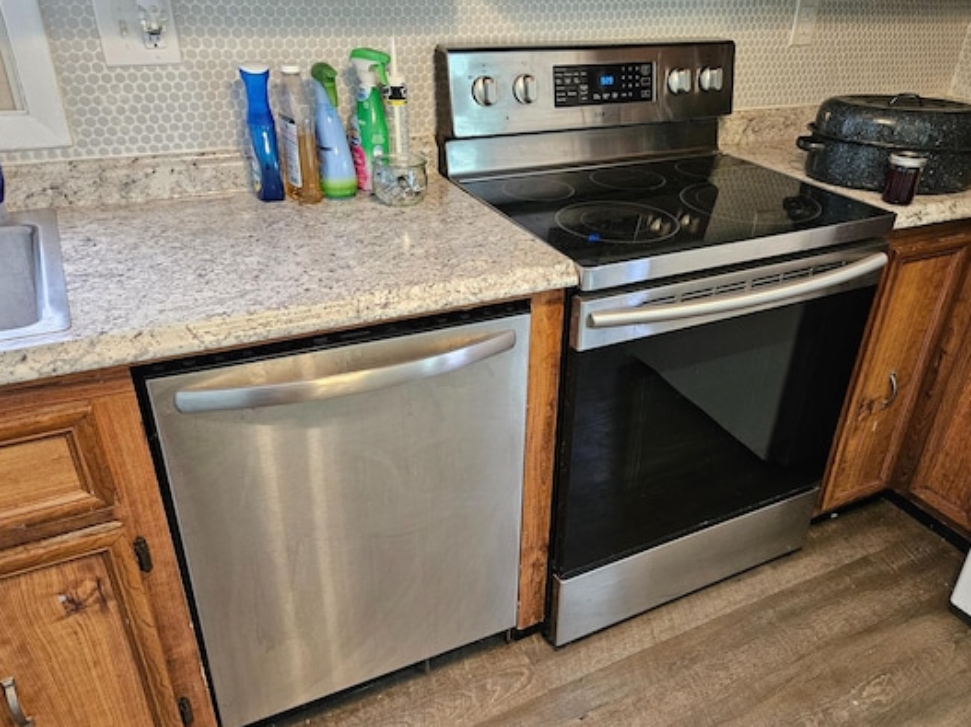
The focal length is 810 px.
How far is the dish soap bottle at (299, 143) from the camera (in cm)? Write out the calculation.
Edges: (292, 65), (303, 204)
Physical size ≈ 24.7 cm
Size in the image = √((303 - 292)² + (204 - 65)²) = 139 px
Distance from the camera = focal length · physical size / size in the image = 810 · 24.7 / 139 = 143.9 cm
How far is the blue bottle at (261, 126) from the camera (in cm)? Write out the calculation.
Edges: (252, 67), (270, 202)
Physical size ≈ 23.9 cm
Size in the image = √((270 - 252)² + (202 - 67)²) = 136 px
Distance from the camera = focal length · physical size / size in the image = 810 · 23.9 / 136 = 142.3 cm
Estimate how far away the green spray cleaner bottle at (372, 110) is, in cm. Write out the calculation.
Edges: (367, 47), (370, 190)
Physical size ≈ 26.1 cm
Size in the image = √((370 - 367)² + (190 - 47)²) = 143 px
Distance from the camera = focal length · physical size / size in the image = 810 · 26.1 / 143 = 147.8 cm
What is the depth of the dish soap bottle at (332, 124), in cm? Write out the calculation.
Edges: (325, 63), (338, 199)
Physical size ≈ 24.5 cm
Size in the image = √((338 - 325)² + (199 - 63)²) = 137 px
Distance from the camera = focal length · physical size / size in the image = 810 · 24.5 / 137 = 144.9 cm
